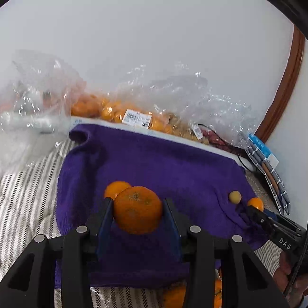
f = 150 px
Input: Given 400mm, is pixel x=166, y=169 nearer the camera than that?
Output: Yep
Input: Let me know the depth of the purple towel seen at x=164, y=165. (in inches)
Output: Roughly 9.9in
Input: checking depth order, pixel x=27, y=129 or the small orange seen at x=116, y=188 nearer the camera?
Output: The small orange seen at x=116, y=188
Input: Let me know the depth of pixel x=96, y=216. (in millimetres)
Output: Roughly 81mm
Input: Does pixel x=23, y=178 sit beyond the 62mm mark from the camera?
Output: Yep
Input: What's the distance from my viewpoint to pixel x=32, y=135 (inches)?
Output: Roughly 7.5in
